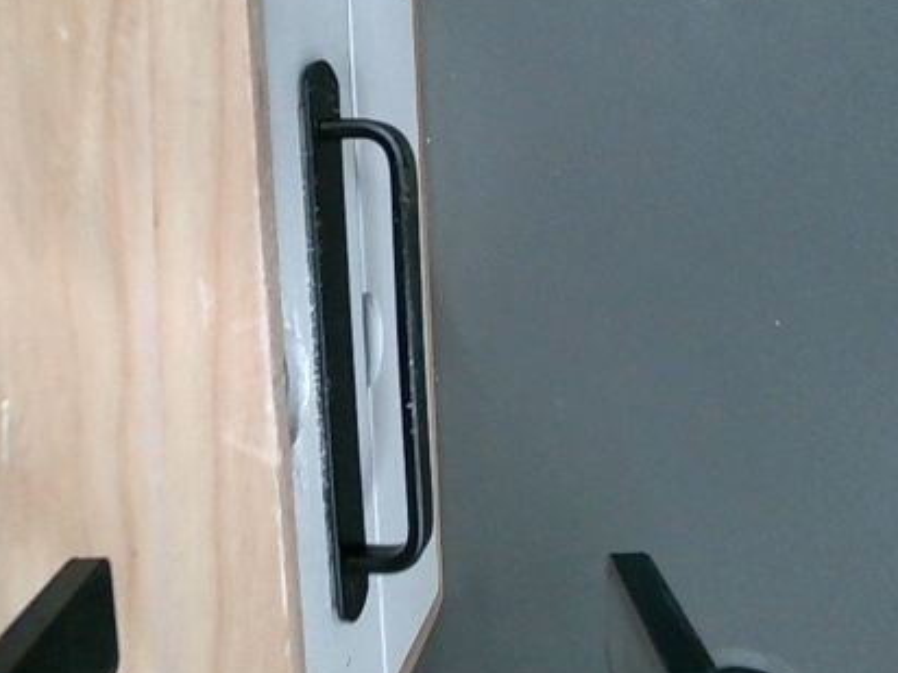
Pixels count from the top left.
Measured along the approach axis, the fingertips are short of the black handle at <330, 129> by 0.136 meters.
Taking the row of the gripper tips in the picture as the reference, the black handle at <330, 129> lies above it.
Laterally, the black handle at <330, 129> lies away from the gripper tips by 0.020 meters left.
